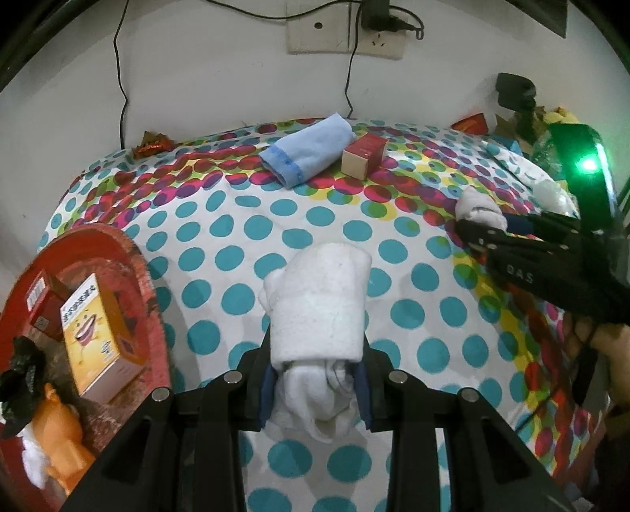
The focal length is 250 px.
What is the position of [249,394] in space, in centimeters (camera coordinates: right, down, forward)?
(-2.1, 4.4, 6.7)

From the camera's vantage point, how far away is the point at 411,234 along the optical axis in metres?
0.202

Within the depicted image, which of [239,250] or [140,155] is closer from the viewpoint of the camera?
[239,250]

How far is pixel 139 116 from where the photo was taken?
27.1 cm

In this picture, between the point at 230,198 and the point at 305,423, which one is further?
the point at 230,198

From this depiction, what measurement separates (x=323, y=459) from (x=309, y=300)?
0.095 meters

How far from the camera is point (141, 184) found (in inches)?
10.20

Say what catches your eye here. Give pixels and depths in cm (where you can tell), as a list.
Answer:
- orange toy (57, 432)
- rolled blue towel (305, 153): 23.1 cm
- red tray (129, 257): 13.7 cm
- rolled white towel (318, 304): 9.1 cm
- polka-dot tablecloth (221, 220): 20.9 cm
- yellow box (99, 337)

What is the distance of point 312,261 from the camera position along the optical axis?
101 millimetres

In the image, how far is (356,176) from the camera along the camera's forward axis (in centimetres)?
24.7

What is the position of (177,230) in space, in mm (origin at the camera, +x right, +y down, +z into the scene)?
(-130, -26, 206)

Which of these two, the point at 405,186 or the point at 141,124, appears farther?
the point at 141,124

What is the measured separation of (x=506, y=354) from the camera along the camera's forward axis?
0.432ft

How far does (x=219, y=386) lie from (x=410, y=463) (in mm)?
62

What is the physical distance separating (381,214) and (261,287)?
12.5 cm

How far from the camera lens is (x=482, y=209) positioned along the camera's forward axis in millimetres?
178

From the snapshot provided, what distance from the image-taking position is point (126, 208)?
9.05 inches

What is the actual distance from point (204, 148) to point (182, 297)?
0.788ft
